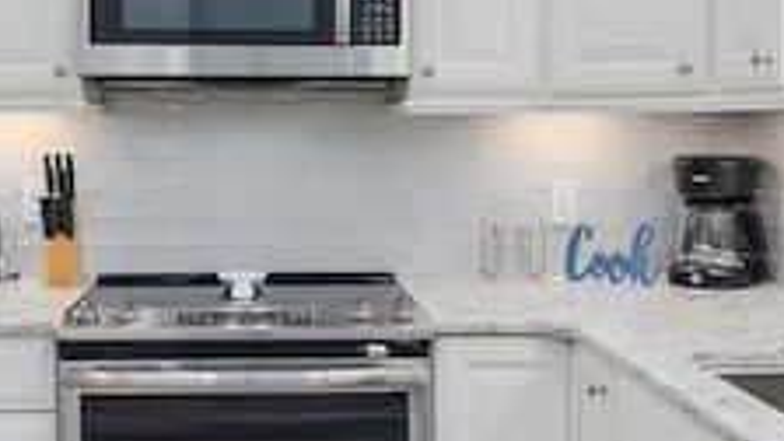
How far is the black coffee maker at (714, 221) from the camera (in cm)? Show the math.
Opposite edges: (720, 154), (720, 288)
Physical span: about 33.4 cm
Span in the image = 288 - 154 = 134 px
Focal length: about 1140 px
Distance = focal length * physical span / span in the image = 1140 * 33.4 / 134 = 284.1 cm
